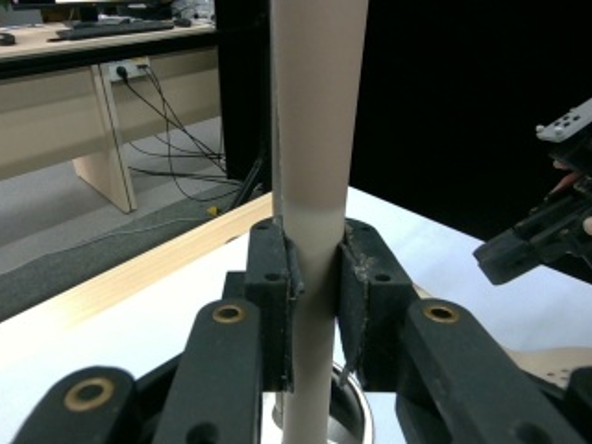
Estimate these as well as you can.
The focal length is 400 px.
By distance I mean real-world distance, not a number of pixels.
I'd like to know the distance between the spot at (341, 289) and the spot at (567, 289). Spell it out. Answer: twenty inches
Depth of the spot at (313, 359) from the viewer? Spell it out. Answer: four inches
Nearer to camera: the spot at (341, 289), or the spot at (289, 82)? Answer: the spot at (289, 82)
Give me the depth of the spot at (100, 293). Spell it out. Answer: nineteen inches
Can you tell how far the spot at (567, 289) is from the camera? Spell it out. Answer: nineteen inches
distance camera the spot at (115, 121)
Spell it out. Answer: sixty-two inches
how far the spot at (289, 82) from the spot at (100, 293)
Spell it out. Answer: nineteen inches
